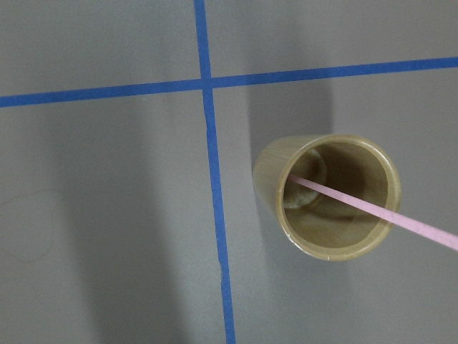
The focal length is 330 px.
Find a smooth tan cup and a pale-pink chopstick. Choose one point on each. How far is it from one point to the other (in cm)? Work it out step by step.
Smooth tan cup: at (330, 229), depth ≈ 25.4 cm
Pale-pink chopstick: at (424, 229), depth ≈ 19.2 cm
Difference in the image plane ≈ 3.7 cm
Depth difference = 25.4 - 19.2 = 6.2 cm
Total distance = √(difference in the image plane² + depth difference²) = √(3.7² + 6.2²) = 7.2 cm
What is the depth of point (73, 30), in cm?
30.8
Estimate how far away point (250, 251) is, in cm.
34.3
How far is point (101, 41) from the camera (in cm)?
31.0
